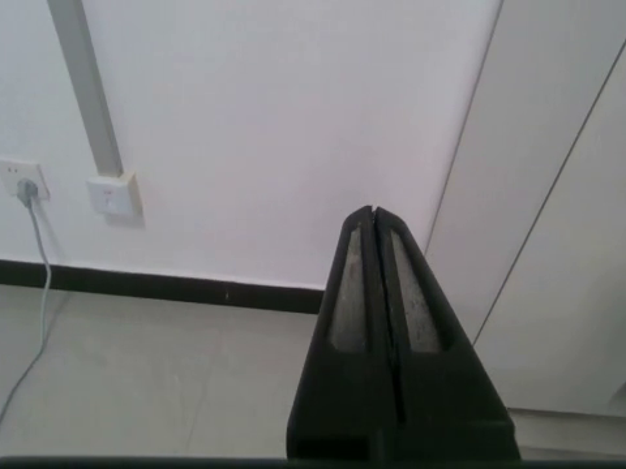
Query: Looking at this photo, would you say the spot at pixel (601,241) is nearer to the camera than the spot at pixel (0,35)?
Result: Yes.
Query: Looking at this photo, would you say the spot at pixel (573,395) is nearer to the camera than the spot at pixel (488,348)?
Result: No.
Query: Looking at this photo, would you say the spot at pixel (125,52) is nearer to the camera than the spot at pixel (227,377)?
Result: Yes.
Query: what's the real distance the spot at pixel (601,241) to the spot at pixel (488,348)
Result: ~22.4 centimetres.
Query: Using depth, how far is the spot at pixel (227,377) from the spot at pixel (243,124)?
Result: ~49.0 centimetres.
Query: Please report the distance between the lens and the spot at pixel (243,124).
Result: ~71.6 centimetres.
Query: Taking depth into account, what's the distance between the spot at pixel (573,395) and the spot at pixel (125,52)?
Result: ~91.8 centimetres.
